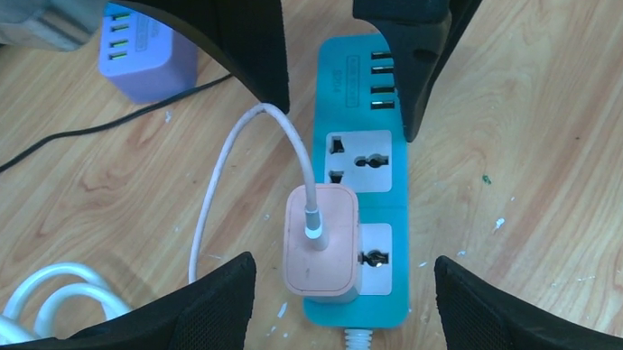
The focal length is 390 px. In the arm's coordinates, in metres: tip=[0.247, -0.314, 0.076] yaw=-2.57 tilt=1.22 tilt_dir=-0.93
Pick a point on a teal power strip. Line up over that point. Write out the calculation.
Teal power strip: pixel (376, 311)
Where the gripper would land: (343, 262)
Gap right in the picture ≈ 0.009 m
Gap up in the picture ≈ -0.015 m
Picture right, in the arm's axes = (cos(yaw), sin(yaw)) = (cos(-2.57), sin(-2.57)) = (-0.841, -0.541)
Picture up, in the arm's axes = (-sin(yaw), cos(yaw)) = (0.541, -0.841)
Move = gap right × picture right + gap up × picture up = 0.009 × (-0.841, -0.541) + (-0.015) × (0.541, -0.841) = (-0.016, 0.008) m
New position = tip + move = (0.247, -0.314) + (-0.016, 0.008) = (0.231, -0.306) m
Distance to move = √((-0.016)² + 0.008²) = 0.018 m
Lined up before moving (within 0.02 m)? 0.018 < 0.02, so yes
